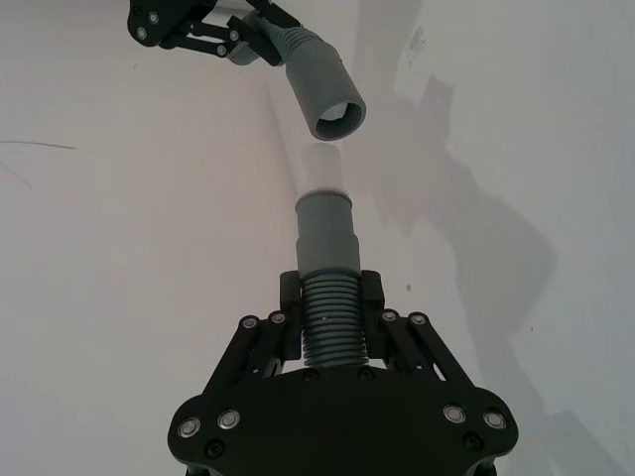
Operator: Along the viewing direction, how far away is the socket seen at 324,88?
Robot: 20.5 cm.
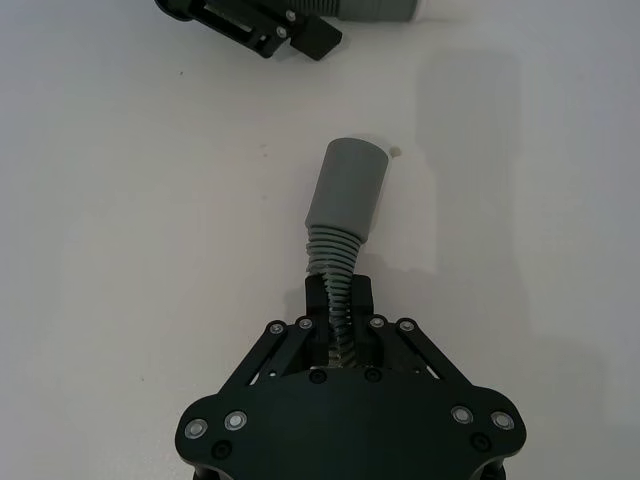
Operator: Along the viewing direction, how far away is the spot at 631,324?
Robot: 18.7 cm.
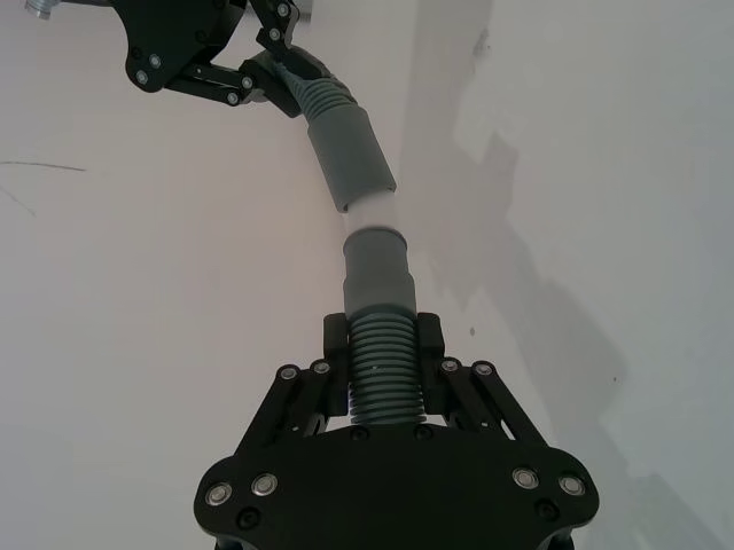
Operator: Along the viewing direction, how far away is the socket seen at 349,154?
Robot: 19.7 cm.
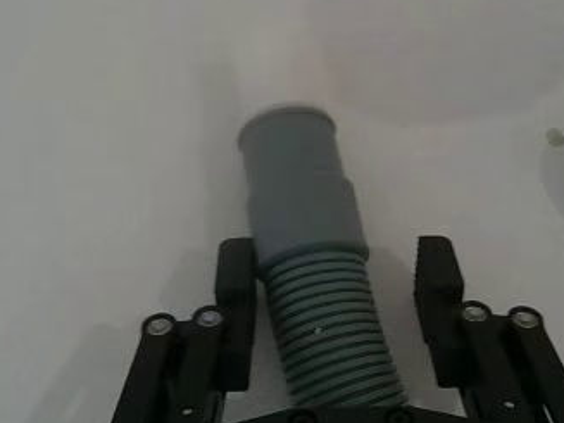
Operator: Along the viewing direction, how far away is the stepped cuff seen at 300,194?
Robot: 16.1 cm.
